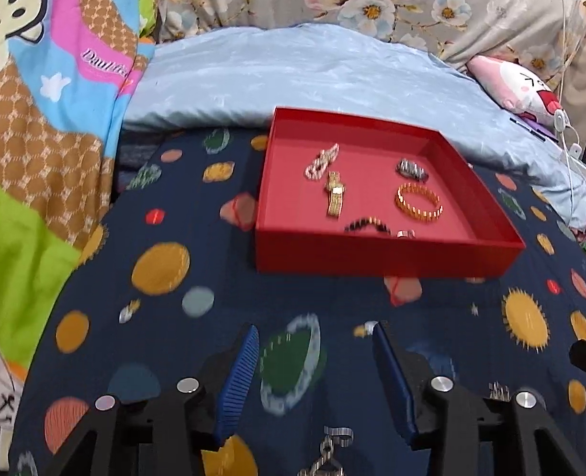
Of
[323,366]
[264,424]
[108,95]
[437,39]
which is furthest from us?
[437,39]

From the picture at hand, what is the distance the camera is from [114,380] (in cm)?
15.6

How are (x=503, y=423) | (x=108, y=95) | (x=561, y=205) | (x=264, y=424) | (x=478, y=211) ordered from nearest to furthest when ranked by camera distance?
(x=503, y=423) → (x=264, y=424) → (x=478, y=211) → (x=108, y=95) → (x=561, y=205)

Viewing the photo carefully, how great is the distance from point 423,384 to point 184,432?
68mm

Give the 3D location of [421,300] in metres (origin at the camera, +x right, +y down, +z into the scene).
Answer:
(0.106, 0.051, 0.223)

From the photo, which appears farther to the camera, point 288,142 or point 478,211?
point 288,142

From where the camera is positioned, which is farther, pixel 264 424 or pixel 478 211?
pixel 478 211

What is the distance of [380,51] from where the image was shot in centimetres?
87.0

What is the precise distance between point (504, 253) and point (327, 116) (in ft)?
0.914

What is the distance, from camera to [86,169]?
29.3 centimetres

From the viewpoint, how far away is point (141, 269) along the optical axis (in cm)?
22.4

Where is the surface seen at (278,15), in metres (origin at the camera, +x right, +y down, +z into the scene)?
(-0.071, -0.856, 0.893)

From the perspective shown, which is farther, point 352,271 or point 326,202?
point 326,202

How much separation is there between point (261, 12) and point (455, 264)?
1.133m

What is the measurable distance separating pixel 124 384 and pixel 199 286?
96 mm

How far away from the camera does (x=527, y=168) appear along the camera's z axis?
43.8cm

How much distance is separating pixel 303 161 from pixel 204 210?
0.469 ft

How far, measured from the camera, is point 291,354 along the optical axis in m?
0.187

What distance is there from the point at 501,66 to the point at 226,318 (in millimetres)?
1246

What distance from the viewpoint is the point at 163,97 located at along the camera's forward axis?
40.1cm

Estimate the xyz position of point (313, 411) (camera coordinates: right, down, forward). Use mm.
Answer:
(11, 107, 159)

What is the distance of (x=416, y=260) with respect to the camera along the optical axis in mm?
221

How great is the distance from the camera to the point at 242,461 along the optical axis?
0.133 meters
